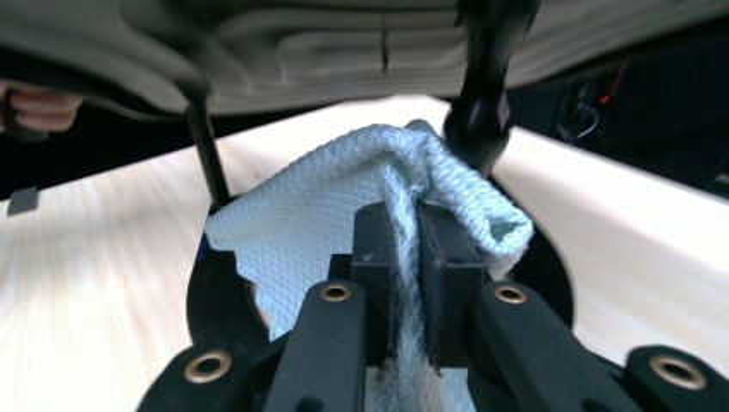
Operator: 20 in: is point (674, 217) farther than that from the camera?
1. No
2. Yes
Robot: 1. No
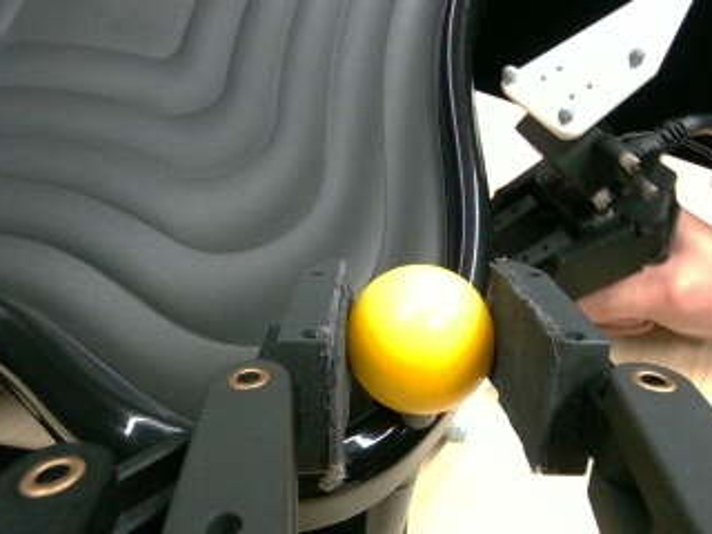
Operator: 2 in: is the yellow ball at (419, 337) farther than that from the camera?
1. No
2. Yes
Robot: 2. Yes
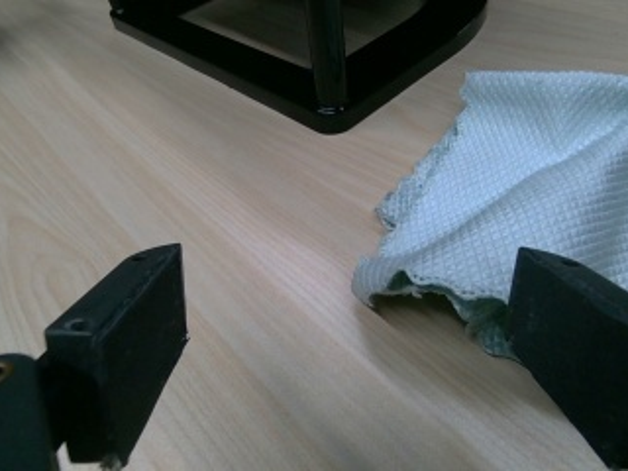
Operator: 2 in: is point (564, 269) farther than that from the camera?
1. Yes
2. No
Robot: 1. Yes
